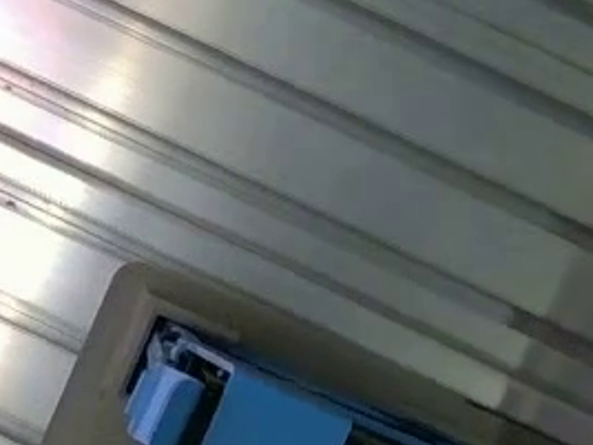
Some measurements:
Question: what is distance of pixel (476, 326) to the camera
I need it in cm.
Answer: roughly 35.3 cm

Question: what is distance of pixel (452, 288) to the camera
I need it in cm.
Answer: roughly 35.3 cm

Question: what is distance of pixel (585, 147) to the camera
I need it in cm.
Answer: roughly 36.5 cm

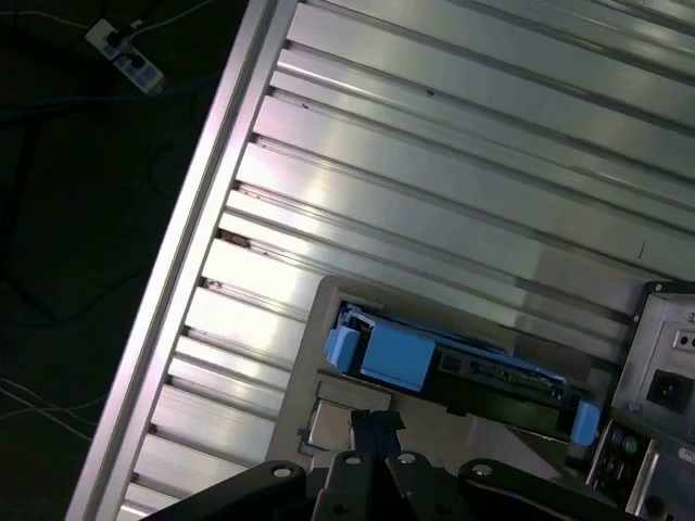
Question: what is distance of pixel (93, 45) to the camera
I need it in cm.
Answer: roughly 115.0 cm

Question: what is distance of pixel (403, 488) to the camera
I need it in cm.
Answer: roughly 10.0 cm

Question: what is distance of pixel (36, 408) to the camera
I need it in cm.
Answer: roughly 113.8 cm

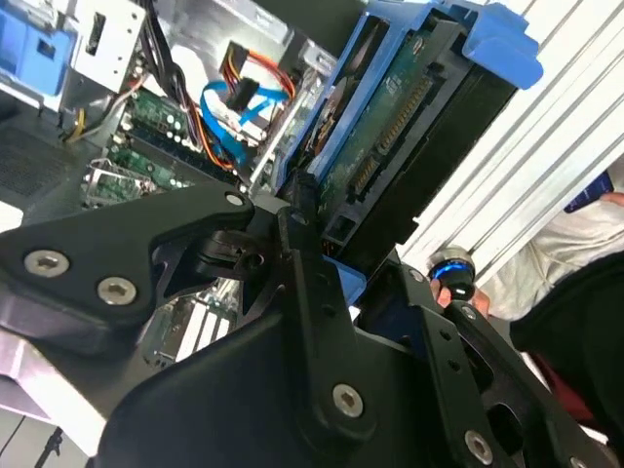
Question: what is distance of the disk at pixel (390, 128) to the camera
I need it in cm.
Answer: roughly 10.6 cm

Question: what is distance of pixel (26, 332) to the camera
I need it in cm.
Answer: roughly 6.3 cm

Question: what is distance of pixel (458, 288) to the camera
I need it in cm.
Answer: roughly 51.6 cm

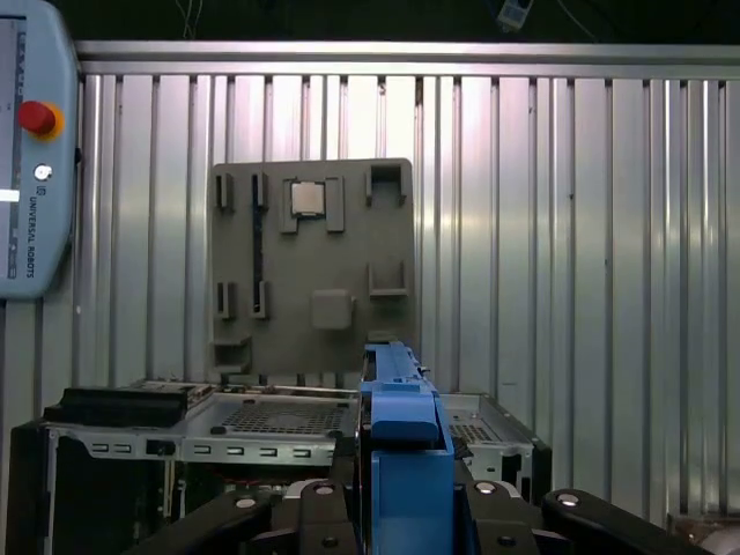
Question: what is distance of the disk at pixel (404, 452) to the camera
I need it in cm.
Answer: roughly 12.3 cm

Question: what is distance of pixel (327, 86) to the camera
I need it in cm.
Answer: roughly 48.5 cm

Question: what is distance of pixel (94, 398) to the camera
I need it in cm.
Answer: roughly 33.5 cm

